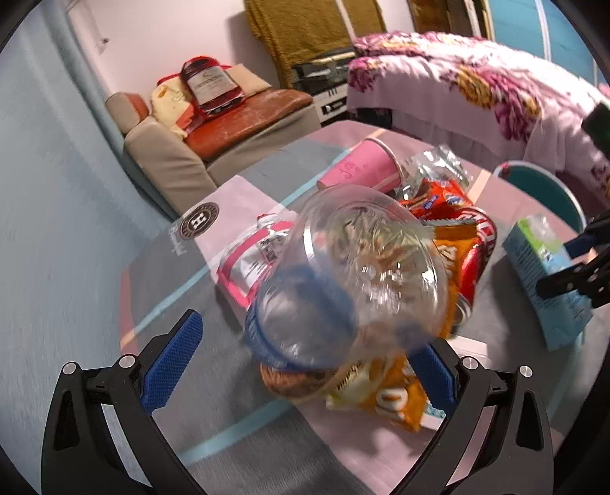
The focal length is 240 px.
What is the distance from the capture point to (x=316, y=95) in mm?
1283

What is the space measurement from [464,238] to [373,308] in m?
0.068

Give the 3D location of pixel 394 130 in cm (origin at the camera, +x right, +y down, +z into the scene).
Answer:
(31.4, -40.7, 70.5)

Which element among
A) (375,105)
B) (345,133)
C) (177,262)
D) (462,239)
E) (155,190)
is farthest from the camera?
(155,190)

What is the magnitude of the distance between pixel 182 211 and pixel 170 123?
1.718 feet

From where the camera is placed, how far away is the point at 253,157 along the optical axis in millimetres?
1040

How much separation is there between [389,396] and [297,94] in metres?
1.283

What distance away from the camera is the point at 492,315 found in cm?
15.7

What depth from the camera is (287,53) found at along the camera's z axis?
1.232 m

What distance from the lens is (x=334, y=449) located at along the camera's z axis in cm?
13.4

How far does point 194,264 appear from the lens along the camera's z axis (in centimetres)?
31.2

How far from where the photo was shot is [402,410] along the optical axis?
4.02 inches

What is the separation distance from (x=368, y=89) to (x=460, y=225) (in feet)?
2.521

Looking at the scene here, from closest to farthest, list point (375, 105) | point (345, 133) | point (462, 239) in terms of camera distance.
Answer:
1. point (462, 239)
2. point (345, 133)
3. point (375, 105)

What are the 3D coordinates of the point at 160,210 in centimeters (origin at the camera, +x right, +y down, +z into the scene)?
(-68.7, -17.7, 96.1)

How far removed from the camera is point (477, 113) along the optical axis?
0.399 meters

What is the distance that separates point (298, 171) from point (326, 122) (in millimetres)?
1270

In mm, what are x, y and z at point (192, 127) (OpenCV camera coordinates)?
(-633, -687, 1100)

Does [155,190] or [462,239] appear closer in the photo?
[462,239]

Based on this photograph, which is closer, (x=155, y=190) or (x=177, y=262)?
(x=177, y=262)

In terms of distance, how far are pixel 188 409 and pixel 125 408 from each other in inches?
7.92

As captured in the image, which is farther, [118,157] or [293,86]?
[293,86]

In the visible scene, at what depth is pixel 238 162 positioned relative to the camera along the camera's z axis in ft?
3.334
